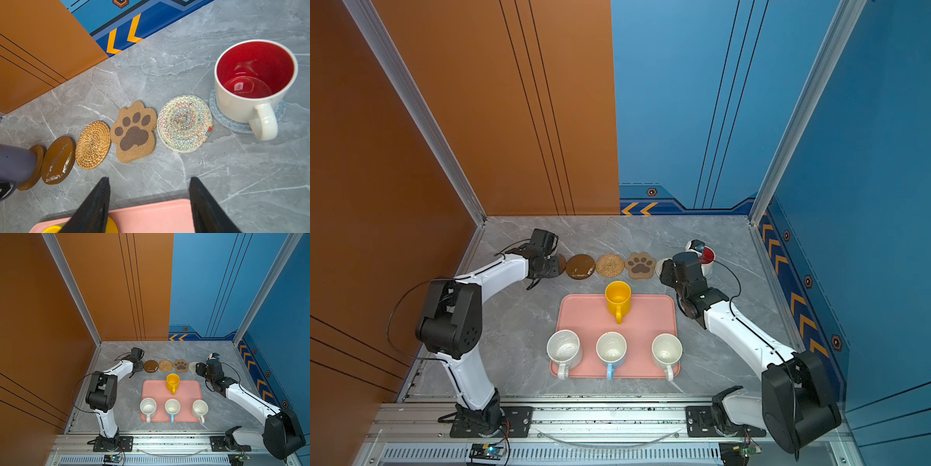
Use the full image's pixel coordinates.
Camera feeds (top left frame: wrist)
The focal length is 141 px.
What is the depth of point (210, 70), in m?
0.29
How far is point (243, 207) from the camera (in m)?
0.19
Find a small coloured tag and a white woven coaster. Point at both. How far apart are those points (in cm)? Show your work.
Small coloured tag: pixel (208, 132), depth ≈ 24.0 cm
White woven coaster: pixel (184, 123), depth ≈ 26.3 cm
Difference across the image ≈ 3.7 cm
Depth difference = 26.3 - 24.0 = 2.3 cm
Distance = sqrt(difference across the image^2 + depth difference^2) = sqrt(3.7^2 + 2.3^2) = 4.4 cm
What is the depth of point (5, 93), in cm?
56.3
